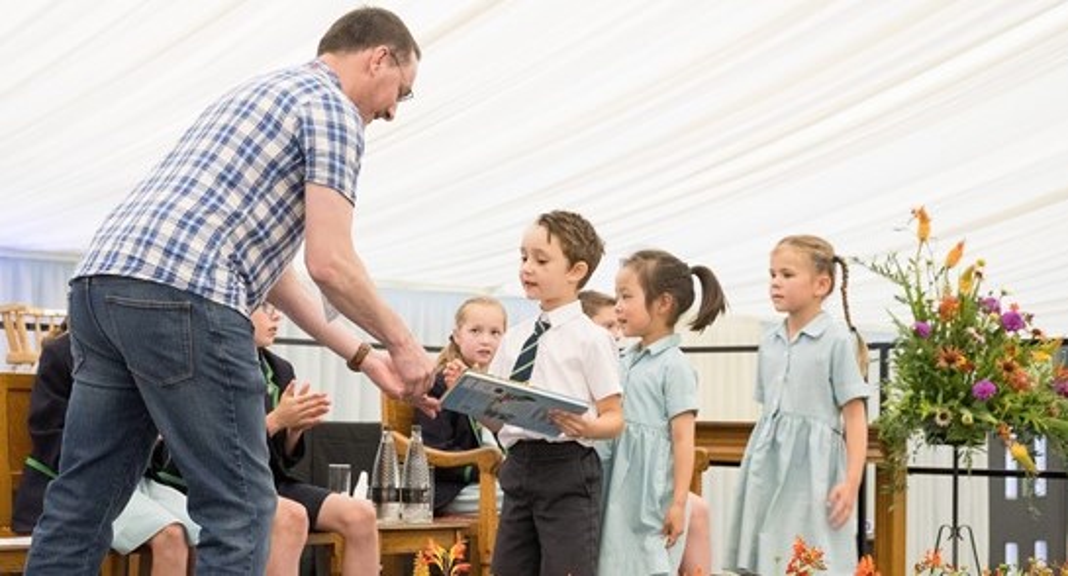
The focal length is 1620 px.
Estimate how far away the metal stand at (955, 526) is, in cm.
453.1
